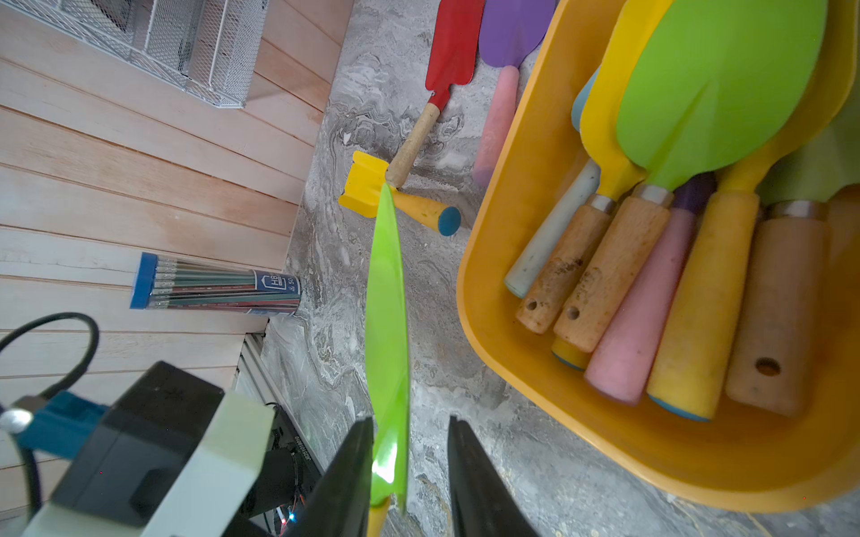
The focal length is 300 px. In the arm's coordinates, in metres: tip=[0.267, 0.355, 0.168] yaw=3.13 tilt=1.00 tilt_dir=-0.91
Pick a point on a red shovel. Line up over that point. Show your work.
Red shovel: pixel (458, 17)
Going straight down, the gripper lands at: (414, 436)
Gap right in the picture ≈ -0.064 m (as if seen from straight overhead; perspective puts the point's pixel right of the landing spot)
Gap up in the picture ≈ 0.337 m
Picture right, in the arm's axes = (cos(yaw), sin(yaw)) = (cos(3.13), sin(3.13)) = (-1.000, 0.012)
Picture up, in the arm's axes = (-sin(yaw), cos(yaw)) = (-0.012, -1.000)
Move = gap right × picture right + gap up × picture up = -0.064 × (-1.000, 0.012) + 0.337 × (-0.012, -1.000) = (0.060, -0.338) m
Goal = tip + move = (0.267, 0.355) + (0.060, -0.338) = (0.327, 0.017) m
Distance to move = √(0.060² + (-0.338)²) = 0.343 m
Lined up before moving (within 0.02 m)? 0.343 ≥ 0.02, so no
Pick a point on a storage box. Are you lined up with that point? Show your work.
Storage box: pixel (759, 461)
Going straight down, the gripper lands at: (414, 436)
Gap right in the picture ≈ 0.077 m
Gap up in the picture ≈ -0.012 m
Picture right, in the arm's axes = (cos(yaw), sin(yaw)) = (cos(3.13), sin(3.13)) = (-1.000, 0.012)
Picture up, in the arm's axes = (-sin(yaw), cos(yaw)) = (-0.012, -1.000)
Move = gap right × picture right + gap up × picture up = 0.077 × (-1.000, 0.012) + (-0.012) × (-0.012, -1.000) = (-0.077, 0.013) m
Goal = tip + move = (0.267, 0.355) + (-0.077, 0.013) = (0.190, 0.368) m
Distance to move = √((-0.077)² + 0.013²) = 0.078 m
Lined up (within 0.02 m)? 0.078 ≥ 0.02, so no
